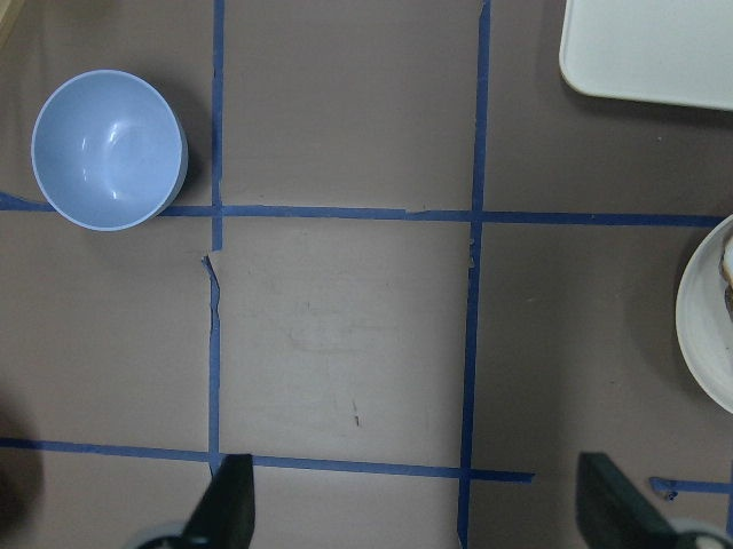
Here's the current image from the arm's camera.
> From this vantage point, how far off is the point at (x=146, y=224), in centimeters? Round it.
roughly 50 centimeters
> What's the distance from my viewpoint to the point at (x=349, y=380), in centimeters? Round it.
roughly 50 centimeters
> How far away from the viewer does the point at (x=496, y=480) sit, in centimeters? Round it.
roughly 49 centimeters
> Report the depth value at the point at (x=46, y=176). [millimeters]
roughly 459 millimeters
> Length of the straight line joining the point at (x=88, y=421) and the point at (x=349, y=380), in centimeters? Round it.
roughly 26 centimeters
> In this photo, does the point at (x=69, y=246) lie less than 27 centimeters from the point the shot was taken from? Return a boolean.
false
